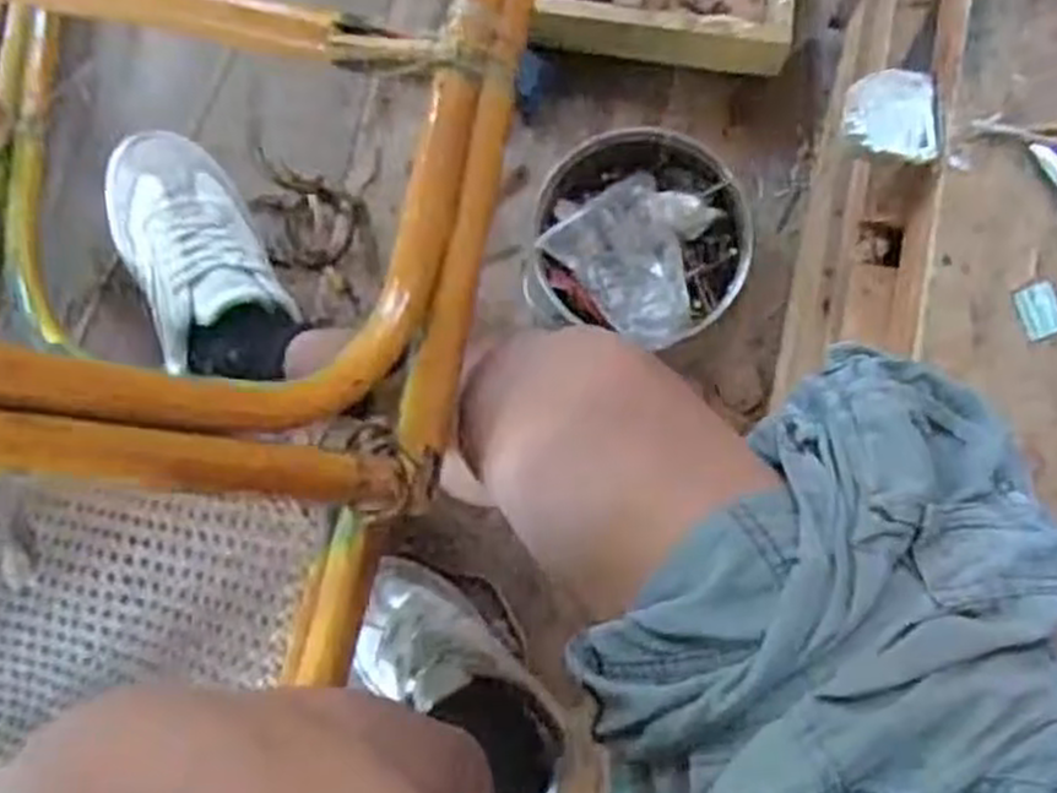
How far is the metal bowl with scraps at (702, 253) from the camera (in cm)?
77.6
